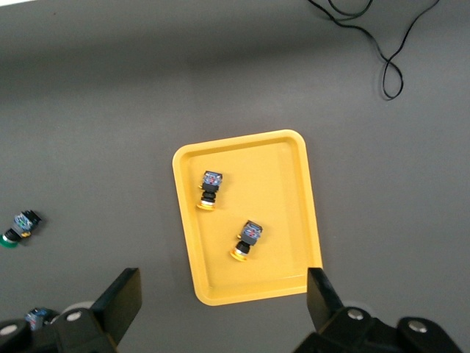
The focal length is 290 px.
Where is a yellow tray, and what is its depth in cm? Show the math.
Location: (265, 189)
Edges: (236, 138), (261, 298)
Size in pixels = √((261 - 236)² + (298 - 138)²) = 162 px
Real size ≈ 33.4 cm
Distance = focal length × real size / size in pixels = 290 × 33.4 / 162 = 59.8 cm
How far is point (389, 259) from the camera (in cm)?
60.4
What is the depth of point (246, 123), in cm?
59.0
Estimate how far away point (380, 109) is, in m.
0.58
